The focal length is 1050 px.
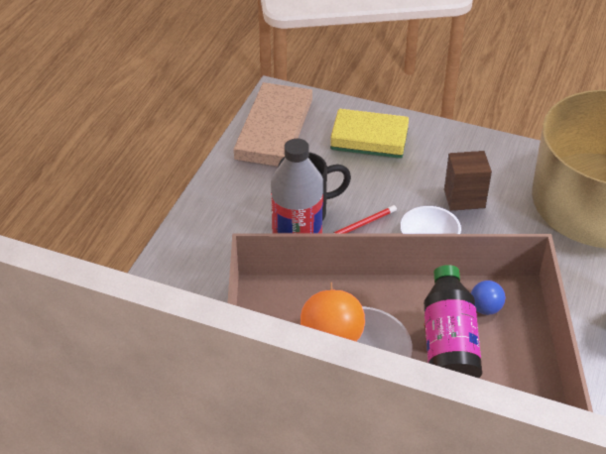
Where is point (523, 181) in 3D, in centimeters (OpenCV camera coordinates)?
(31.4, -6.4, 149.6)

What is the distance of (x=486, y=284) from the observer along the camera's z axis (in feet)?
4.25

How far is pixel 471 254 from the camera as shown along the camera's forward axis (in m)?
1.33

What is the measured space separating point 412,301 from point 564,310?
0.645ft

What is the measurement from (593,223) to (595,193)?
5.2cm

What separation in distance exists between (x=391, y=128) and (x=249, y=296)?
36.9 cm

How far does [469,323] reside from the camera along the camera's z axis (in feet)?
3.85

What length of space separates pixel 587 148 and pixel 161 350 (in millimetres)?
1020

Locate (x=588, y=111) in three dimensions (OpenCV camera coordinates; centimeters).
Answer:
(40.3, -16.3, 148.0)

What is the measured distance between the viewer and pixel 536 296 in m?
1.34

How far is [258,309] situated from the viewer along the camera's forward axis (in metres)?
1.32

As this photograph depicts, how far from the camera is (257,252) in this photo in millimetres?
1334

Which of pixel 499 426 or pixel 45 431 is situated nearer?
pixel 499 426

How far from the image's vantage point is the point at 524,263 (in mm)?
1347

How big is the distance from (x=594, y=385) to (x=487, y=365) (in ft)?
0.41

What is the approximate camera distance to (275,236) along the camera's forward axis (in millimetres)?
1313

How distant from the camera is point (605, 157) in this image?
5.013 ft

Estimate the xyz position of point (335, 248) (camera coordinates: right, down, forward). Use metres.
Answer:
(0.041, 0.027, 1.328)

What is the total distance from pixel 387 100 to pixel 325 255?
4.610 ft
